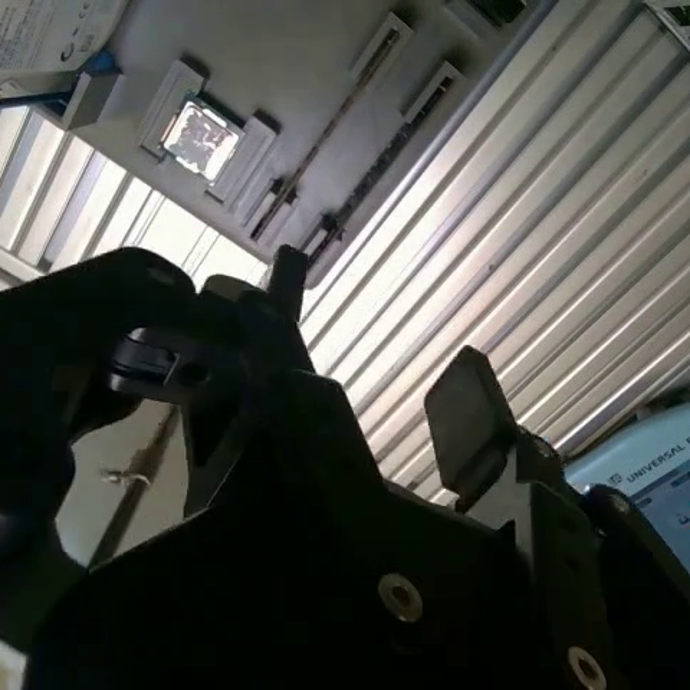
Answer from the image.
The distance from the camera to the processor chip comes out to 31 centimetres.
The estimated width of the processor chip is 3 centimetres.
